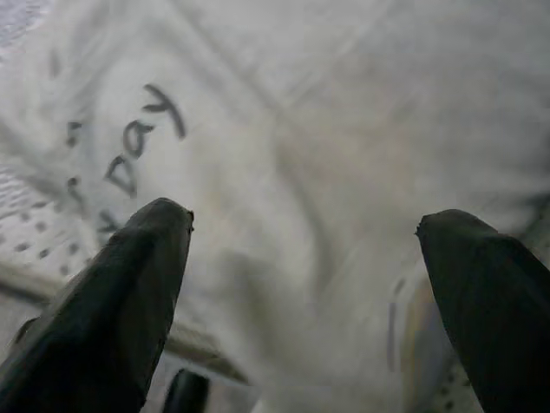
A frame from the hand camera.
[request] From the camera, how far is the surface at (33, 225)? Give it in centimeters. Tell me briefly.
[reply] The range from the camera to the surface at (33, 225) is 26.8 cm.
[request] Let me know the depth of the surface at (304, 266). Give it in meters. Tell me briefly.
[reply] The distance between the lens and the surface at (304, 266) is 0.145 m.
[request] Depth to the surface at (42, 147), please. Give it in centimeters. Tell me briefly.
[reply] The camera is separated from the surface at (42, 147) by 20.4 cm.
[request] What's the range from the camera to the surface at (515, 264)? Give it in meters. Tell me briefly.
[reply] The estimated depth of the surface at (515, 264) from the camera is 0.068 m.
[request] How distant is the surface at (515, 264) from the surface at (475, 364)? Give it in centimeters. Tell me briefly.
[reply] A string stretched from the surface at (475, 364) to the surface at (515, 264) would measure 2.6 cm.
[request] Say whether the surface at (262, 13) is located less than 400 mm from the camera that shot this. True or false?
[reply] True.
